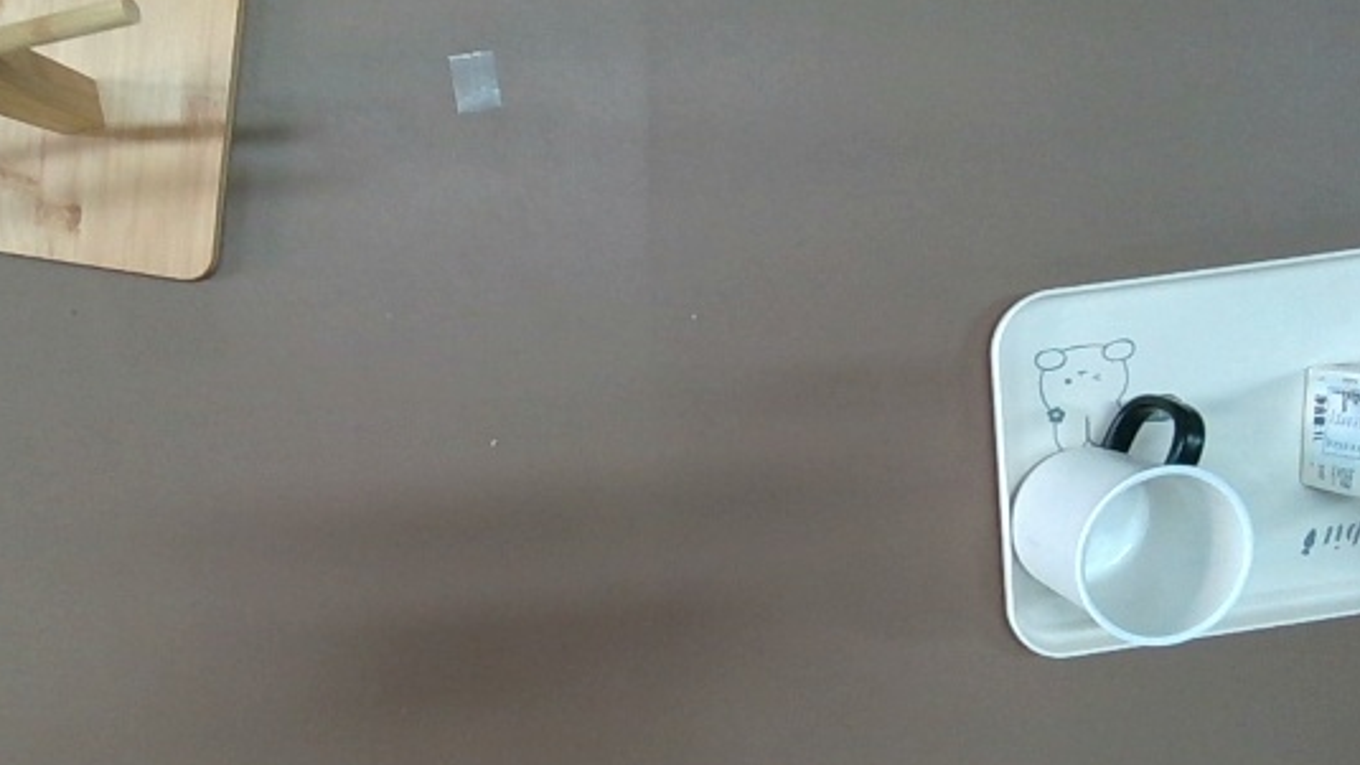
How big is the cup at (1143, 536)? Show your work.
Real span ≈ 11.2 cm
Edges: (1081, 447), (1207, 628)
Span in pixels = √((1207 − 1081)² + (628 − 447)²) = 221 px
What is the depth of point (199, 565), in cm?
55.4
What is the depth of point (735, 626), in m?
0.577
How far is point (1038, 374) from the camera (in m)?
0.566
